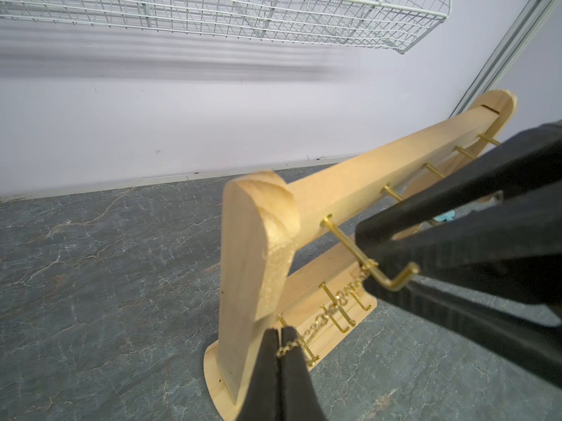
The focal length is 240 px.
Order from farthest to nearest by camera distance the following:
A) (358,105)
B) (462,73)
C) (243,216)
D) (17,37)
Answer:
(462,73), (358,105), (17,37), (243,216)

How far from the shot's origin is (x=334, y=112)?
53.5 centimetres

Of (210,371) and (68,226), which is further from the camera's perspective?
(68,226)

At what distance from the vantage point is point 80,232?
351mm

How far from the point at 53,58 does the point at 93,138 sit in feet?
0.365

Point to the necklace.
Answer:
[331, 309]

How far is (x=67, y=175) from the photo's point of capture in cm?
40.7

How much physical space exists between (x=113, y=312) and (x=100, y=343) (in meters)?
0.033

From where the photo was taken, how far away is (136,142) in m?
0.416

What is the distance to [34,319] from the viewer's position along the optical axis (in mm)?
273

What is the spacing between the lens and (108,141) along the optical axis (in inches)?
15.64

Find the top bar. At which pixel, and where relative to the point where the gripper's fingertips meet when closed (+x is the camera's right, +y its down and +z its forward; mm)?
(371,164), offset (43, -69, 11)

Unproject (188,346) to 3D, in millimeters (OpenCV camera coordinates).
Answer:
(-112, 155, 286)

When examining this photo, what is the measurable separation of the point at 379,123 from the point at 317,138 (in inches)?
7.08

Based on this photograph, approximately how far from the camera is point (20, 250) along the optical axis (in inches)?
12.53

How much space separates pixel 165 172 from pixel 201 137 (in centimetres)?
10.0

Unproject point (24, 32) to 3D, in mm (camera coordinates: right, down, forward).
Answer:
(-320, -207, 281)

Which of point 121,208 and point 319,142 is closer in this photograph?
point 121,208

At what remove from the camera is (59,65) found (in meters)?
0.313
